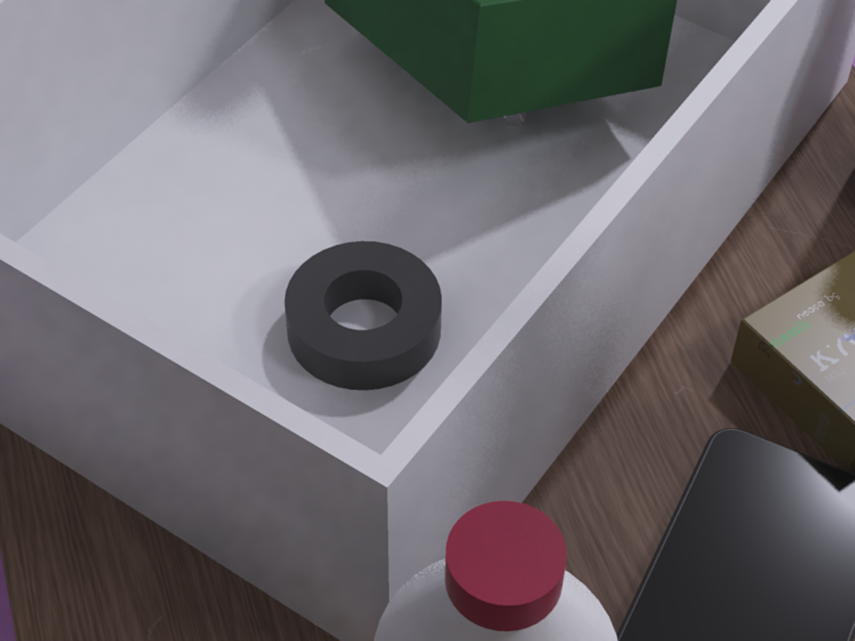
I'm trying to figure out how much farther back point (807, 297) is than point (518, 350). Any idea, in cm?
Something like 12.1 cm.
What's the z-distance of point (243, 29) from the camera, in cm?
It's roughly 77.8 cm from the lens.
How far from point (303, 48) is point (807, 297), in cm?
I'd say 27.9 cm.
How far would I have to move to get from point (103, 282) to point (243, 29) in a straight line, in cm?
I'd say 16.2 cm.
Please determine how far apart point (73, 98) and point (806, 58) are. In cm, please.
31.3 cm
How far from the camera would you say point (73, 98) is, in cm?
The camera is 68.9 cm from point (73, 98).
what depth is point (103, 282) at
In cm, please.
About 68.7 cm from the camera.
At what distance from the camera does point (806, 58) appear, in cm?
Roughly 68.4 cm from the viewpoint.
